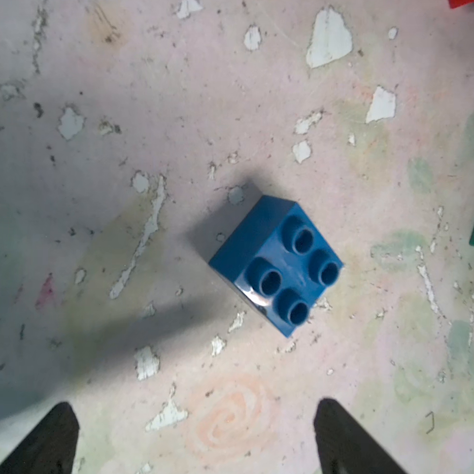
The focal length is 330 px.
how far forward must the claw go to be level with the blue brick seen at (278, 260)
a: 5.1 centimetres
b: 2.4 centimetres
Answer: b
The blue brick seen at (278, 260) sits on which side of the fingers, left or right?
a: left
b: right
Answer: b
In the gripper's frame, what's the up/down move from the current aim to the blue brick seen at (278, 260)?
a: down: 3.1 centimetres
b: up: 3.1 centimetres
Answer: b
